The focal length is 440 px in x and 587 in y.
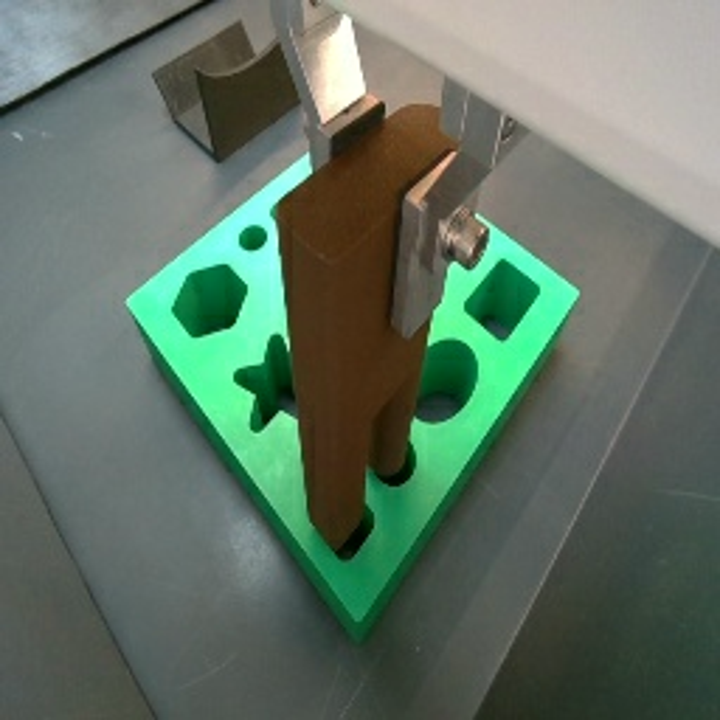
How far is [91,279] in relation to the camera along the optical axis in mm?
382

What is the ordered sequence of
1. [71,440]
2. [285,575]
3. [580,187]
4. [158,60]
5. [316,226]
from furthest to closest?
[158,60] > [580,187] > [71,440] > [285,575] > [316,226]

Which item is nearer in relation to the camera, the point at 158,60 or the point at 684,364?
the point at 684,364

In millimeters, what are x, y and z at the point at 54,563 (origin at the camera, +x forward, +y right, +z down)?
(261, -178, 90)

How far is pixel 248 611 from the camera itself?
0.265 m

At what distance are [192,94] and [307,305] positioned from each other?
44.9 centimetres

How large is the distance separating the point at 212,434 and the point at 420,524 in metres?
0.140

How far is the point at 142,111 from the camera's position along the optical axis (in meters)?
0.495

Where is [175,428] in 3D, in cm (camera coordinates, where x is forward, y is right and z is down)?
(31.8, -12.7, 3.6)

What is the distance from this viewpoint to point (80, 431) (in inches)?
12.50

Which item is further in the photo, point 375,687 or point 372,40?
point 372,40

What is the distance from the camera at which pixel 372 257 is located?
0.390 feet

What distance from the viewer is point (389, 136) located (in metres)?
0.130

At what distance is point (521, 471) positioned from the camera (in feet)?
0.994

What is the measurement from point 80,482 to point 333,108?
0.280 meters

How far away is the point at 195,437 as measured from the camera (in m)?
0.315

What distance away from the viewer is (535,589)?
26.9 cm

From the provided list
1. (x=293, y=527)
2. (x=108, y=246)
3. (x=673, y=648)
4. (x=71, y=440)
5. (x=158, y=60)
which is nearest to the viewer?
(x=673, y=648)

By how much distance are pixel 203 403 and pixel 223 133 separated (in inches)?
10.21

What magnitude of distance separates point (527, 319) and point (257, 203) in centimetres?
21.4

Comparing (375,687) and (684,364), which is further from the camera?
(684,364)

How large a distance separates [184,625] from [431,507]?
0.513 feet

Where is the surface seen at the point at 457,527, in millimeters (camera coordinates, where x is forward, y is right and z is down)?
(286, 69, 80)
